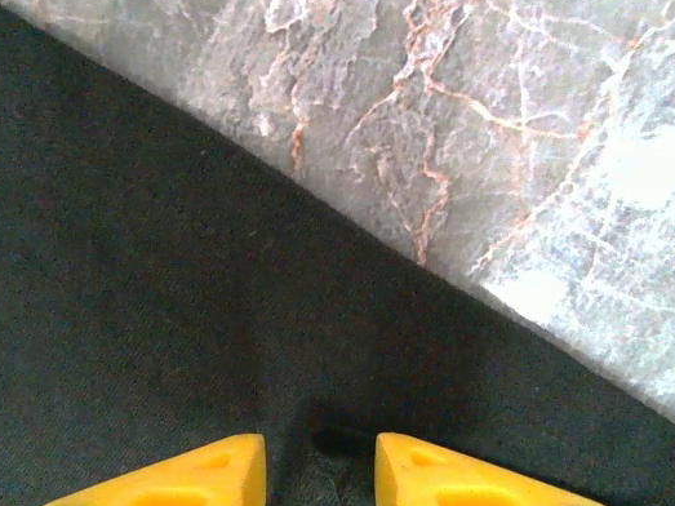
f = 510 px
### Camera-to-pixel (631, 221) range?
The camera's distance to pixel (631, 221) comes out to 8.5 cm.

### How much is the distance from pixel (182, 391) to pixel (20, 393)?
Straight-line distance, pixel (182, 391) to pixel (20, 393): 3.6 cm.

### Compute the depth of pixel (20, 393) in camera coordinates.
The distance from the camera to pixel (20, 393) is 10.2 cm.

